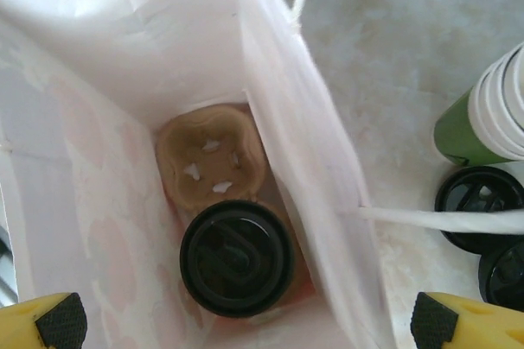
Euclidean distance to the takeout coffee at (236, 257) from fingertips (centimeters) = 16
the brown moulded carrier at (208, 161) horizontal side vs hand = left
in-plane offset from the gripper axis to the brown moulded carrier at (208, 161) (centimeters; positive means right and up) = (-4, -7)
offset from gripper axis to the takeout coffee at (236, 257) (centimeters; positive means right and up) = (-1, -9)
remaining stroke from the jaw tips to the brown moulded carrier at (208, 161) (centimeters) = 27
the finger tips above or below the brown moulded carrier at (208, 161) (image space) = below
